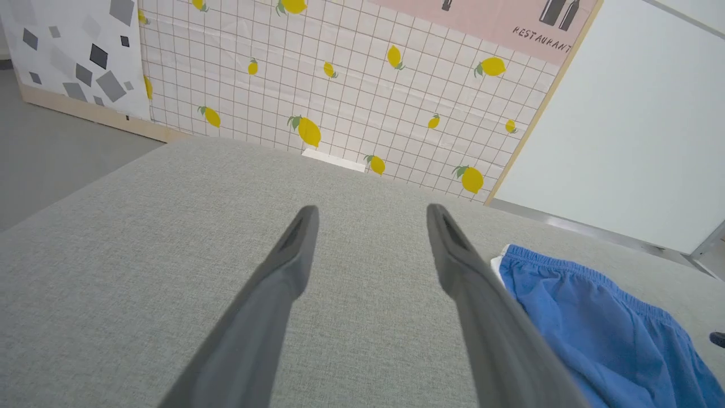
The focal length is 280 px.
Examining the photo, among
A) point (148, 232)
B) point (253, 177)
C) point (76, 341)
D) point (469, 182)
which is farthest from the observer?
point (469, 182)

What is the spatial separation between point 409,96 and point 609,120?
764 millimetres

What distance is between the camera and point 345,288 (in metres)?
0.238

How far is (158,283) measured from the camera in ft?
0.674

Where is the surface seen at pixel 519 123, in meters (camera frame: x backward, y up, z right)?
(-0.835, 0.214, 0.486)

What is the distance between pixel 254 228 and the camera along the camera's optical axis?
27.3cm

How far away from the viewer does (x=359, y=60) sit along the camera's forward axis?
79.6cm

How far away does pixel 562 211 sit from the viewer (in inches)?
45.96

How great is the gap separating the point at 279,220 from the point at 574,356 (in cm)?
28.0

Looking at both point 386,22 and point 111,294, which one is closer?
point 111,294

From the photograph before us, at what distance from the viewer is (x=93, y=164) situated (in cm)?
83.9

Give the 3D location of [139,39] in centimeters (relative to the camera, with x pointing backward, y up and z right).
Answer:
(-81.6, 47.0, -67.4)

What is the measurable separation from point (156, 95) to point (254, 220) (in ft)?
3.024

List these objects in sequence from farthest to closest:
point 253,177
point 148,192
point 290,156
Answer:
point 290,156, point 253,177, point 148,192

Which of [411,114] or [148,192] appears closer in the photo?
[148,192]

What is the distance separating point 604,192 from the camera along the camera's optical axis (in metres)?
1.102

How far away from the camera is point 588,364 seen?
0.638ft

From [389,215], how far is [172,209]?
9.35 inches

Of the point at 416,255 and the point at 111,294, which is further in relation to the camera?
the point at 416,255

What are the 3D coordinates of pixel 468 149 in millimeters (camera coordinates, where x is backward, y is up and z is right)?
(-893, 141, 349)

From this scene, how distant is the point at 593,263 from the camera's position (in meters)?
0.374

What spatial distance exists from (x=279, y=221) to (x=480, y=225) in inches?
10.70

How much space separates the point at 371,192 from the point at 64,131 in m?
1.190
